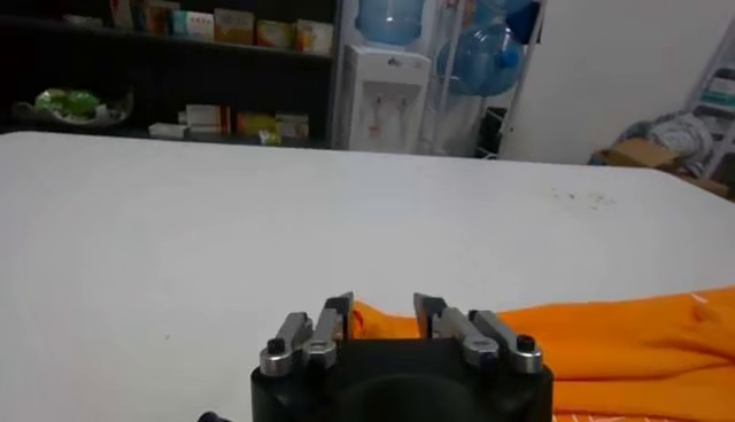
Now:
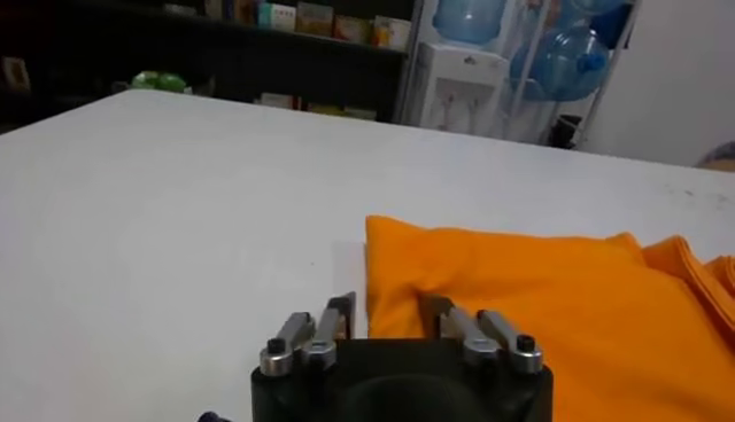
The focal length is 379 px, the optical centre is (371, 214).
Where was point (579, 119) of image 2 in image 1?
[504, 111]
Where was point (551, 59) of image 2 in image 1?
[472, 55]
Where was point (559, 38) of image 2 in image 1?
[477, 35]
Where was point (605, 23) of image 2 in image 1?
[517, 20]
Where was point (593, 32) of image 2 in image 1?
[507, 30]
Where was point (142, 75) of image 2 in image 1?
[47, 93]
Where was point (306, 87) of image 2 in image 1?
[234, 97]
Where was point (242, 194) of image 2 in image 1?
[116, 260]
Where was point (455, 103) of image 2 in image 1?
[383, 105]
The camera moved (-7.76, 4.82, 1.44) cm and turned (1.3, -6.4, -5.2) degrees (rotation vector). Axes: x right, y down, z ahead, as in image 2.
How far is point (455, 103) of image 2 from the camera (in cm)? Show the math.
Match in image 1: (383, 105)
Lens distortion: small
With the camera's turn undone = (383, 105) rotated by (-1.3, 6.4, 5.2) degrees = (435, 117)
Disparity in x = 435 - 455 = -20 px
Pixels from centre = 435 - 371 = 64 px
Depth = (focal length * move right - pixels from centre * move ahead) / disparity = (379 * (-7.76) - 64 * 1.44) / (-20) = (-2941.04 - 92.16) / (-20) = -3033.2 / (-20) = 151.7 cm
